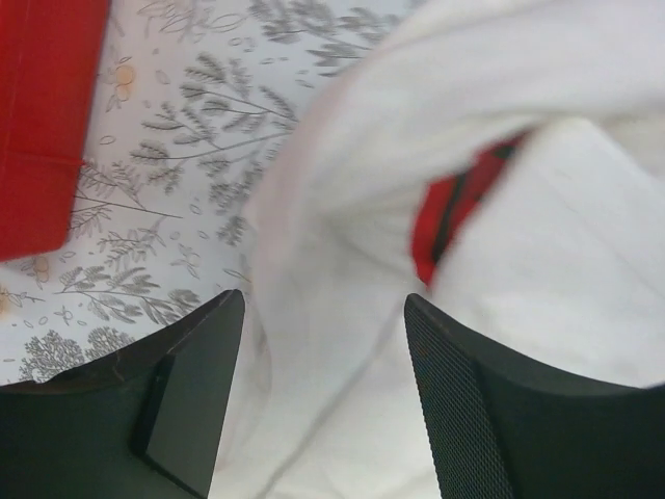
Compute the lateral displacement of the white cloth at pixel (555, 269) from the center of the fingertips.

Right by 10.5 cm

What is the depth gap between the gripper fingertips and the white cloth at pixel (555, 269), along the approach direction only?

2.9 cm

